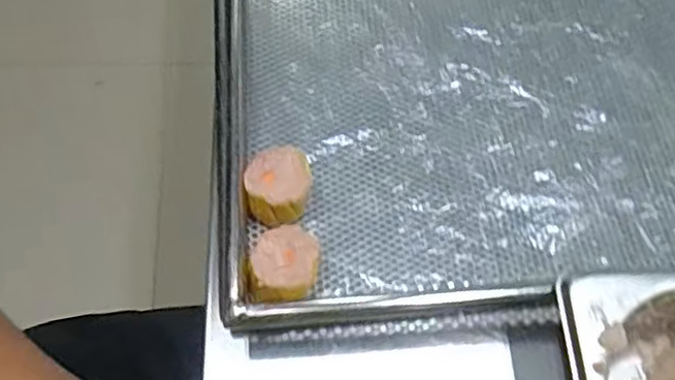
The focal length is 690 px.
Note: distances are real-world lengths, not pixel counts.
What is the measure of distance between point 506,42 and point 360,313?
0.23 meters

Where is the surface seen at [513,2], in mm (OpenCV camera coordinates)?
(128, -136, 491)

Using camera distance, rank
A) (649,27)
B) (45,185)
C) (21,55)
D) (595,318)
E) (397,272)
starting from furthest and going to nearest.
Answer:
(45,185) → (21,55) → (649,27) → (397,272) → (595,318)

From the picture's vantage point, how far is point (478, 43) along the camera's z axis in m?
0.47

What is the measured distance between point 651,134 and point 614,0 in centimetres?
11.6

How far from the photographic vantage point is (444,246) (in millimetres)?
399

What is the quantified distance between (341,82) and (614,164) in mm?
181

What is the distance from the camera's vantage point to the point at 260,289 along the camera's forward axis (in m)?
0.35

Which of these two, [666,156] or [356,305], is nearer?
[356,305]

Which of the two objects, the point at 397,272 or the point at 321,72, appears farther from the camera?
the point at 321,72

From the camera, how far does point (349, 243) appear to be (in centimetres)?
39.7

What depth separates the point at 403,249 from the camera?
0.40m

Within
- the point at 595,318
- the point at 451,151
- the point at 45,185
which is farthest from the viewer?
the point at 45,185

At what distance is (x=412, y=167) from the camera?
42.5 cm

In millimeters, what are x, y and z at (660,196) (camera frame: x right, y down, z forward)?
(197, 4, 416)

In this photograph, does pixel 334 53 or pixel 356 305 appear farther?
pixel 334 53

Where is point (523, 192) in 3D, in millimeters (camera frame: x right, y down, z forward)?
(113, 1, 415)

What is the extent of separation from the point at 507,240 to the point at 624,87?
0.494 ft

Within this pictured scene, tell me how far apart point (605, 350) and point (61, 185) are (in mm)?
1578

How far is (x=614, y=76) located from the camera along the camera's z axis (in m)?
0.47

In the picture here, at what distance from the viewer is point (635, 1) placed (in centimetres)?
49.5

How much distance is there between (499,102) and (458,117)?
0.097 ft

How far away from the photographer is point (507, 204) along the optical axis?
0.41 meters
